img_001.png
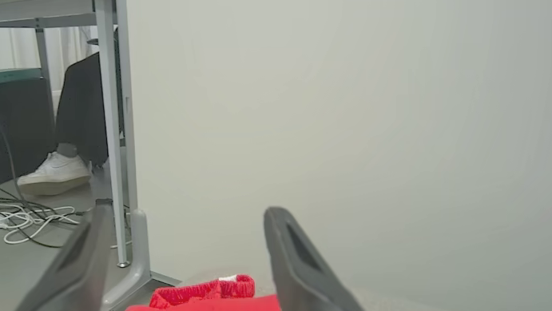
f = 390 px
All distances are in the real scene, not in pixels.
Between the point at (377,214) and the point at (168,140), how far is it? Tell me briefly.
~17.2 inches

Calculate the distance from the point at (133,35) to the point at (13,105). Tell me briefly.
Just about 44.9 inches.

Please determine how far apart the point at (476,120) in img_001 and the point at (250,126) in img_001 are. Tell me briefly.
Roughly 13.9 inches in a straight line.

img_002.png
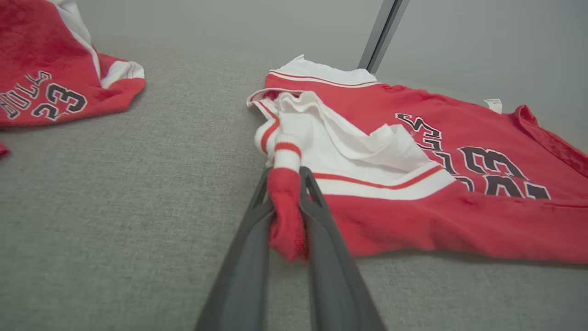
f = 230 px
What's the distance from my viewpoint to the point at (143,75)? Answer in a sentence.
The camera is 9.4 inches from the point at (143,75).

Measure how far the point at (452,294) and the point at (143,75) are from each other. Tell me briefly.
~13.1 inches

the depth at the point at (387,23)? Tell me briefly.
23.7 inches.

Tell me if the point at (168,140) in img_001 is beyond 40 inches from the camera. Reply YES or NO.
NO

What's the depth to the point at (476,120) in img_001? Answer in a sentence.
That's 24.5 inches.

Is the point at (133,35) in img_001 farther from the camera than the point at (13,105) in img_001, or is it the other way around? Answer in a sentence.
It would be the point at (13,105) in img_001.

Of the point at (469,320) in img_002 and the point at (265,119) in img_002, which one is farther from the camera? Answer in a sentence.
That's the point at (265,119) in img_002.

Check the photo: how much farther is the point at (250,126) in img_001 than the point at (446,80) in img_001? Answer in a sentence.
That's about 4.8 inches.

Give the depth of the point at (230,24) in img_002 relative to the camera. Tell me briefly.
23.5 inches from the camera.

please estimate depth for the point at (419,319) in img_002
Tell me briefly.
Roughly 4.9 inches from the viewpoint.

